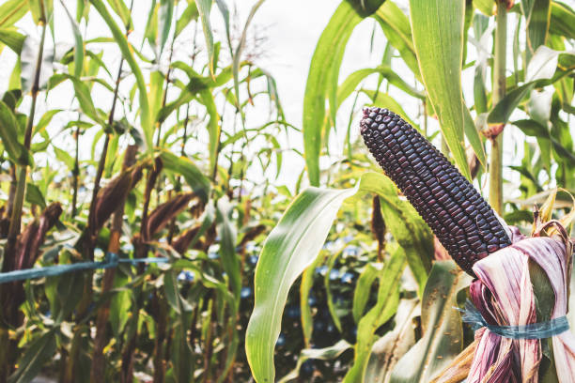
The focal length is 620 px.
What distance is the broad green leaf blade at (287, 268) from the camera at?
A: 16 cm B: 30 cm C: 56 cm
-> C
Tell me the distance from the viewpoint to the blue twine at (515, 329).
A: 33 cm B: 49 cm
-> B
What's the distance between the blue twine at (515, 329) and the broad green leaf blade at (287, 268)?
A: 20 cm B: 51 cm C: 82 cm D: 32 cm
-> A
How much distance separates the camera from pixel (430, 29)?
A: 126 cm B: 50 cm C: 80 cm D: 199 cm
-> B
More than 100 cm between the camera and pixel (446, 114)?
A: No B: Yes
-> A
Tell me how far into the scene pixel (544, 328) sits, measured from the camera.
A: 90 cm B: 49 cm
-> B
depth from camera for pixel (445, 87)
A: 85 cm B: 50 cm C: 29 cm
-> B
